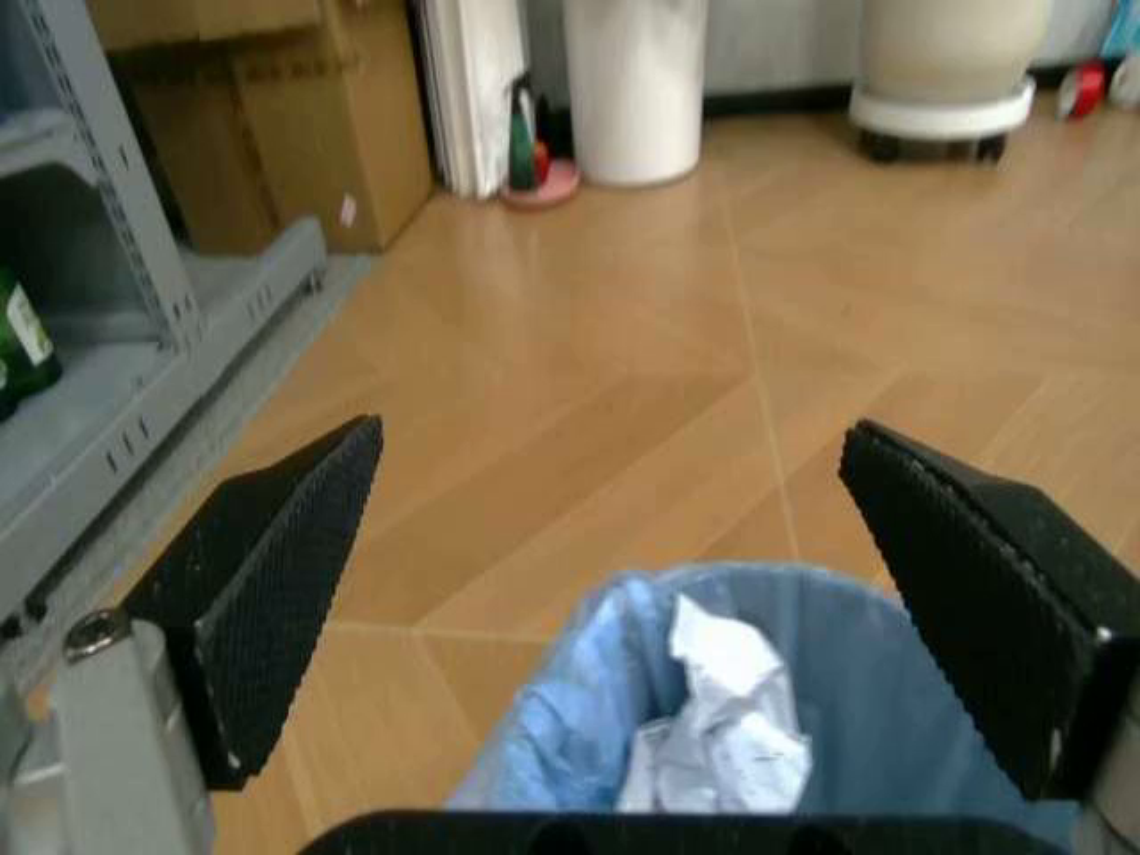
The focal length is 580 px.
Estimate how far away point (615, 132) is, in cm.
141.6
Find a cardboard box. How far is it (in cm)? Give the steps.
Position in the image: (278, 129)
Endpoints: (169, 178), (419, 105)
Size in pixels = √((419 − 169)² + (178 − 105)²) = 260 px
Physical size ≈ 57.9 cm
Depth = focal length × physical size ÷ size in pixels = 580 × 57.9 ÷ 260 = 129.2 cm
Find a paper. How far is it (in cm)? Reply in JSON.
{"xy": [734, 756], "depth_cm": 28.4}
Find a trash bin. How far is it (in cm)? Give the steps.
Position in the image: (635, 52)
Endpoints: (570, 92), (702, 92)
Size in pixels = 702 − 570 = 132 px
Physical size ≈ 32.8 cm
Depth = focal length × physical size ÷ size in pixels = 580 × 32.8 ÷ 132 = 144.1 cm
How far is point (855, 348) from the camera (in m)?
0.88
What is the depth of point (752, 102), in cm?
182.2
